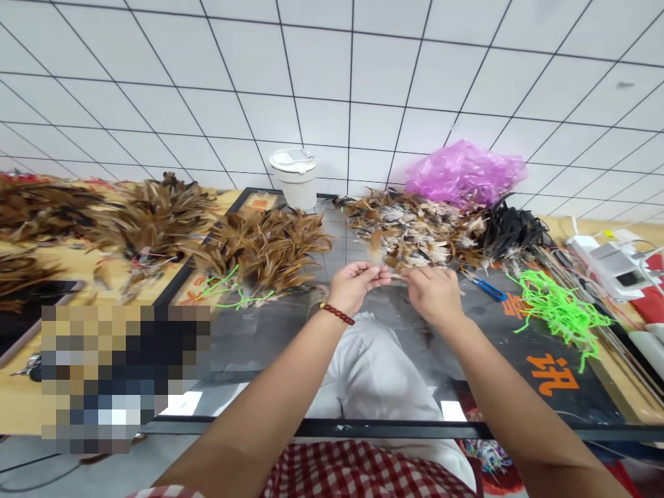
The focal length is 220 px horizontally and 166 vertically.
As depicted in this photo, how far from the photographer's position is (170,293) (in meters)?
0.42

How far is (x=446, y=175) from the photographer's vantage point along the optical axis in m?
0.37

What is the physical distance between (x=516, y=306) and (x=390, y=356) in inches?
10.64

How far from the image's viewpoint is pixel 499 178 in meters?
0.44

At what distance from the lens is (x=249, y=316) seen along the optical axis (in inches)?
45.84

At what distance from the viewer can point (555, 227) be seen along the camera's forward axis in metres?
0.53

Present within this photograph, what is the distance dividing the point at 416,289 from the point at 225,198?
549mm

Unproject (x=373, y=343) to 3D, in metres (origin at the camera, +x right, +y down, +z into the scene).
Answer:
(0.084, 0.253, 0.429)

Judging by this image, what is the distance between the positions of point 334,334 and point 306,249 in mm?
211

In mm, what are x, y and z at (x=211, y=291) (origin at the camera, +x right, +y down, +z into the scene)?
(-204, 97, 415)

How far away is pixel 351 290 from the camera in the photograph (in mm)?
323

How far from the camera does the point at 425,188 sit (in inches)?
17.00

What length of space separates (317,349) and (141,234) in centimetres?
41.7

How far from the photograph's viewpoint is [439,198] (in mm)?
427

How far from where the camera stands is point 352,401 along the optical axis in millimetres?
397

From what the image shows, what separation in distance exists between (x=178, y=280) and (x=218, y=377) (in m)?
0.22

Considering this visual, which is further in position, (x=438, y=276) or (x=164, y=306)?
(x=164, y=306)

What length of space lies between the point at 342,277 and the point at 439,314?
0.16m

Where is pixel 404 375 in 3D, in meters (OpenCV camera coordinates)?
(0.135, 0.313, 0.387)
